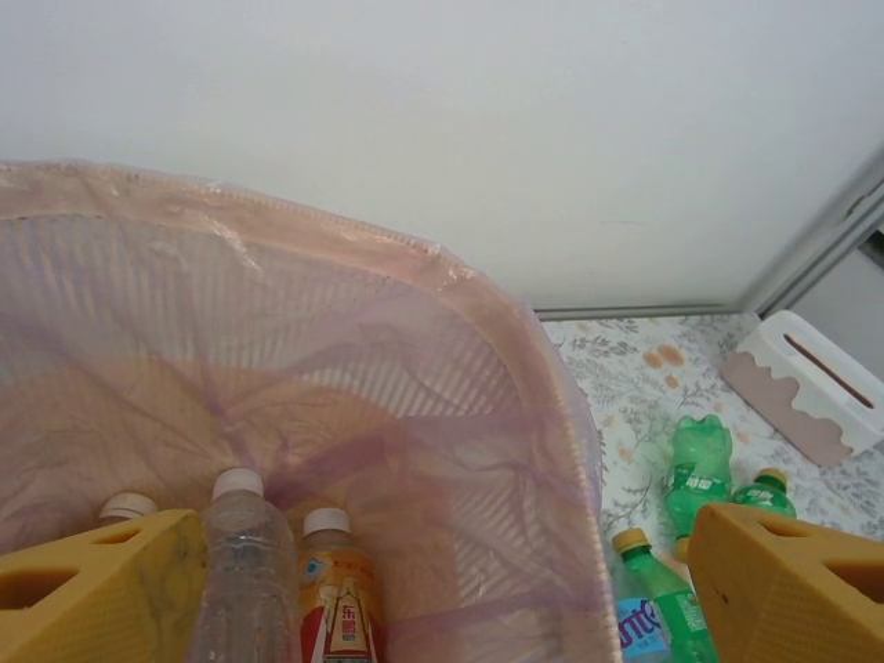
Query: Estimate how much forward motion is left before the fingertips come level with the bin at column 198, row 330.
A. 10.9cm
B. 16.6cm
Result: B. 16.6cm
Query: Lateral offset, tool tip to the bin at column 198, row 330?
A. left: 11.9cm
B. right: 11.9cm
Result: A. left: 11.9cm
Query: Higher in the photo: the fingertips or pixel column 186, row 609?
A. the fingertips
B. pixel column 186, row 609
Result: A. the fingertips
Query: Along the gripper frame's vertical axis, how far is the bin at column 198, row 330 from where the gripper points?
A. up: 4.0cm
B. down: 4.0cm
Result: B. down: 4.0cm
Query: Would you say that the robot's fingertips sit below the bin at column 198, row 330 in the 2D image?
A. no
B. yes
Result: B. yes
